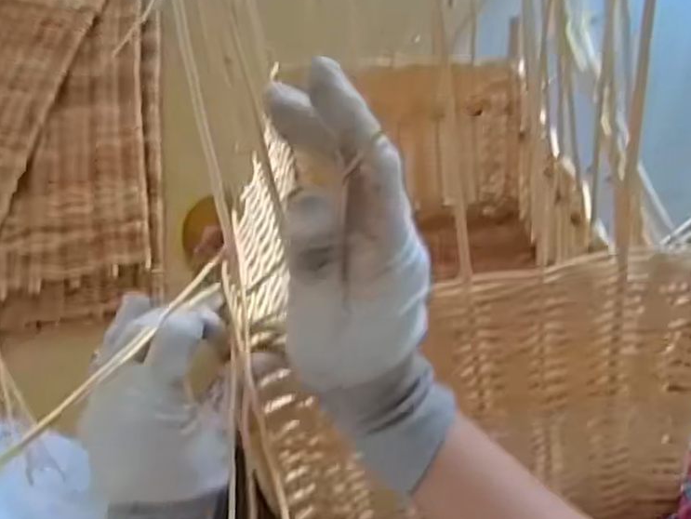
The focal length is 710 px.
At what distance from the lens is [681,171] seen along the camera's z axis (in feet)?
3.383

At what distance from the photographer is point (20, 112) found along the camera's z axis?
1.141 m

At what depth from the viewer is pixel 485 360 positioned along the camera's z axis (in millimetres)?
481

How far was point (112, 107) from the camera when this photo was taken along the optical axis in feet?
3.757

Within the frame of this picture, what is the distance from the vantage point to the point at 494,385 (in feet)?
1.632

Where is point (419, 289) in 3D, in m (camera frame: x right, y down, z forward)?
(0.036, 0.014, 0.335)

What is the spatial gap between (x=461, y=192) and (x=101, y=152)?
0.546 m

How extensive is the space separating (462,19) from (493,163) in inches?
8.01

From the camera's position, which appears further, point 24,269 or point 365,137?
point 24,269

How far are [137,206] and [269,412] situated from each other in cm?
64.5

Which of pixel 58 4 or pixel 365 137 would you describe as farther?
pixel 58 4

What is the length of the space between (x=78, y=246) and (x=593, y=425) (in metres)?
0.792

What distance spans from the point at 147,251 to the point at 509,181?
52.4 centimetres

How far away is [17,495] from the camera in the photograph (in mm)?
953

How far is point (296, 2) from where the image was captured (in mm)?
916

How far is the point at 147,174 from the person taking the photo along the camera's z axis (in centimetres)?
110.6

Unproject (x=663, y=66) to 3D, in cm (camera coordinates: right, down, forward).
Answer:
(51.1, -31.0, 111.1)

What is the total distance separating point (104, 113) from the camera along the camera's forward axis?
1140 millimetres

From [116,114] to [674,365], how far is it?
0.924 m

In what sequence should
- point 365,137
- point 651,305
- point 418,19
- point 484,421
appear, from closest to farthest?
point 365,137
point 651,305
point 484,421
point 418,19

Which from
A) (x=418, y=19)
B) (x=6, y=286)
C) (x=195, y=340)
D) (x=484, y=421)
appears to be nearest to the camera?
(x=195, y=340)

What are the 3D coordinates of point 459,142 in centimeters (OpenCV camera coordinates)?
(15.8, -15.9, 97.0)

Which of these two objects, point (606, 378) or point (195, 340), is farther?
point (606, 378)
